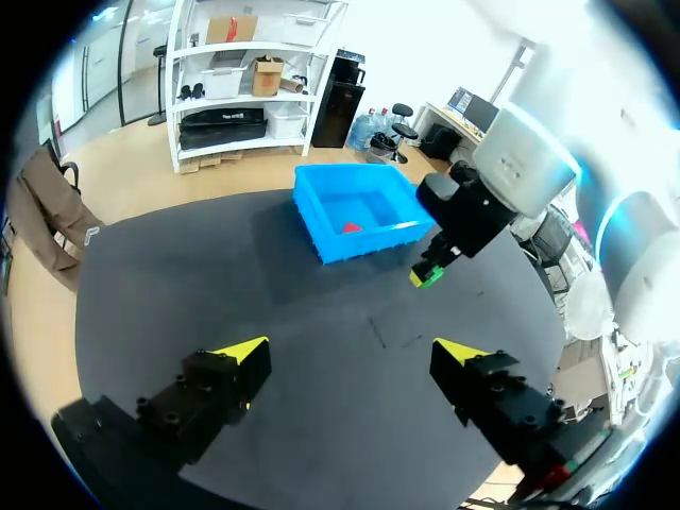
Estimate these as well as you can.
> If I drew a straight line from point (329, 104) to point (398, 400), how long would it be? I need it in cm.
Close to 197.7cm.
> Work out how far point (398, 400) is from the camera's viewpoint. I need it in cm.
Looks like 25.5cm.
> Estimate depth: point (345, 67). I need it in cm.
Roughly 134.0cm.
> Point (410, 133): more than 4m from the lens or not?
no
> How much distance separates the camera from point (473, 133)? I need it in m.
It's about 1.908m away.
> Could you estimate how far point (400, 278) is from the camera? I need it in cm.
37.4cm.
